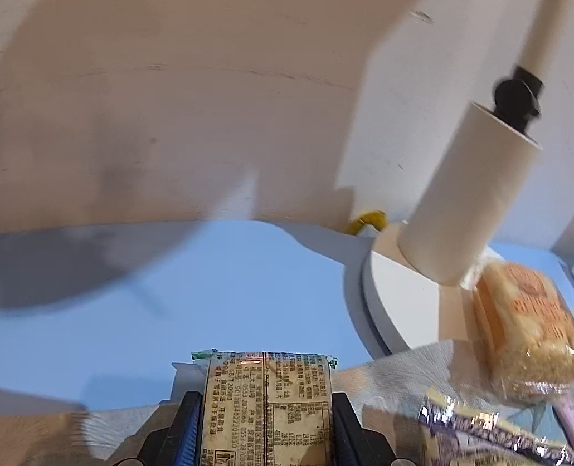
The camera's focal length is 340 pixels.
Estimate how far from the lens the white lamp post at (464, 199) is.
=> 0.16 m
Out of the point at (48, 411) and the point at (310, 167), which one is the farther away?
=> the point at (310, 167)
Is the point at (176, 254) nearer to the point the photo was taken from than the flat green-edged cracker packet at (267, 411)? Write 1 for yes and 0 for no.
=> 0
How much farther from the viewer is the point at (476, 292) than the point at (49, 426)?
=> 0.08 m
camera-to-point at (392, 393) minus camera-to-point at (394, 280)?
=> -0.05 m
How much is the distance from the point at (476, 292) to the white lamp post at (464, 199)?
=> 0.06 m
